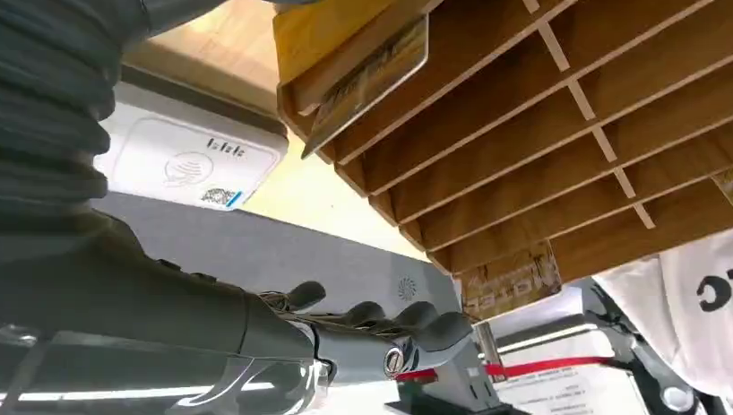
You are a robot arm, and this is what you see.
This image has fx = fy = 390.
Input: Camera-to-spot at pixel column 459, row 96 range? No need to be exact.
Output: Approx. 17cm.
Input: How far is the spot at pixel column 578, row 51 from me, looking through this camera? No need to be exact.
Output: Approx. 14cm.
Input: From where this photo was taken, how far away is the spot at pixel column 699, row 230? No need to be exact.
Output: Approx. 18cm.
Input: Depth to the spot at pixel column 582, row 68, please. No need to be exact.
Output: Approx. 14cm.
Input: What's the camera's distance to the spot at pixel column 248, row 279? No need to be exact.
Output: Approx. 255cm.
